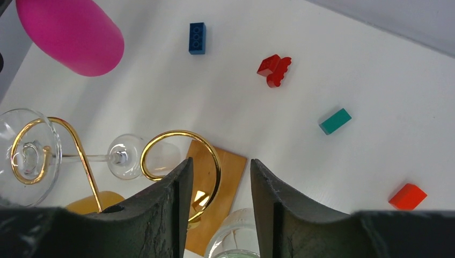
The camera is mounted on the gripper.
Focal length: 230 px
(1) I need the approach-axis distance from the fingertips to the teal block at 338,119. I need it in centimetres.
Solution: About 21.3 centimetres along the axis.
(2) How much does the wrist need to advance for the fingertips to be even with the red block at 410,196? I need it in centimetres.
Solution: 9.0 centimetres in the pointing direction.
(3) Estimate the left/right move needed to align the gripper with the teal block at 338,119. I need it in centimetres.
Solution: From here, 21.2 centimetres right.
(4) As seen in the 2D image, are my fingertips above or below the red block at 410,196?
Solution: In the 2D image, the fingertips are above the red block at 410,196.
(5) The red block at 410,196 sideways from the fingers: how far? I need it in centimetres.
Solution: Roughly 32.4 centimetres right for the red block at 410,196.
